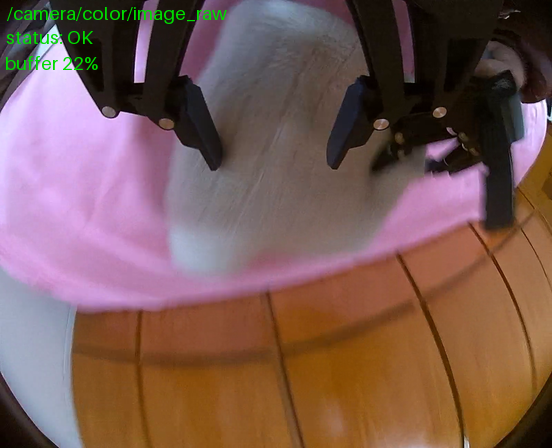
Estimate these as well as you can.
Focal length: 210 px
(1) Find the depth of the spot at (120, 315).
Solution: 18.6 inches
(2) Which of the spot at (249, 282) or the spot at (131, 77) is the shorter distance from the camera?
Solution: the spot at (131, 77)
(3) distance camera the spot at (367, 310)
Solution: 17.9 inches
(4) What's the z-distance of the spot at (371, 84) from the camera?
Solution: 2.5 inches
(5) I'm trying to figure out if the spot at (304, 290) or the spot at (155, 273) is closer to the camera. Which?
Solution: the spot at (155, 273)
